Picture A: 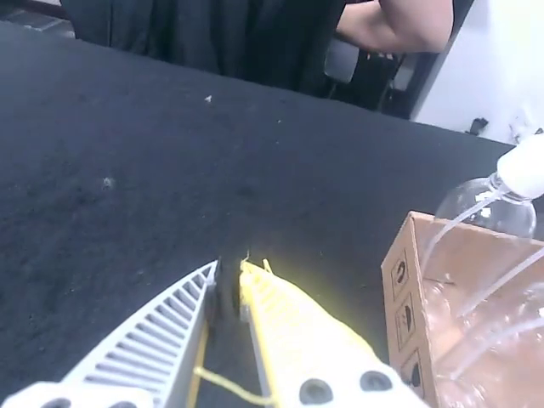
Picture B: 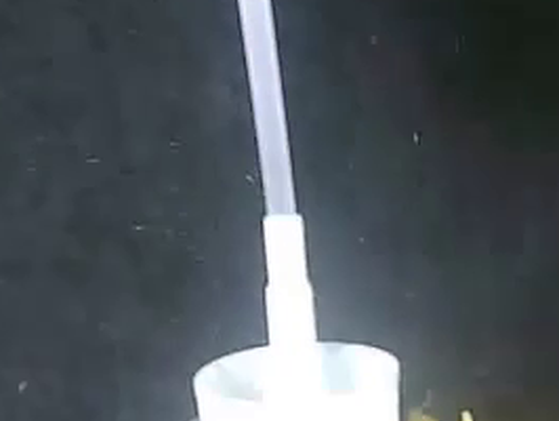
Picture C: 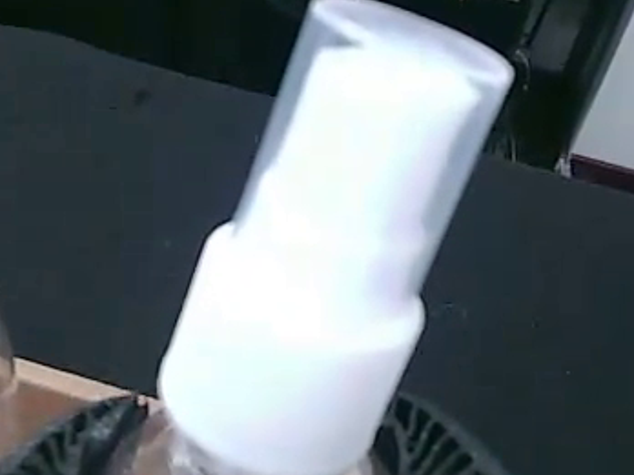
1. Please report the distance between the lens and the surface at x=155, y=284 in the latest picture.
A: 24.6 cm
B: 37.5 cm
A
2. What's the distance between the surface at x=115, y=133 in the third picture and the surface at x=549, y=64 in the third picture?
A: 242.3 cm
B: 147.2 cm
B
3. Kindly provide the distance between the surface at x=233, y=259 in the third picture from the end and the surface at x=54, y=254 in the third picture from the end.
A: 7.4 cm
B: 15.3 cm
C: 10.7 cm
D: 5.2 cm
C
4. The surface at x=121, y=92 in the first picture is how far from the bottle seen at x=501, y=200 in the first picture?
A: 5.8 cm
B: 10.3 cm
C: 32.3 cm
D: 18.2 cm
C
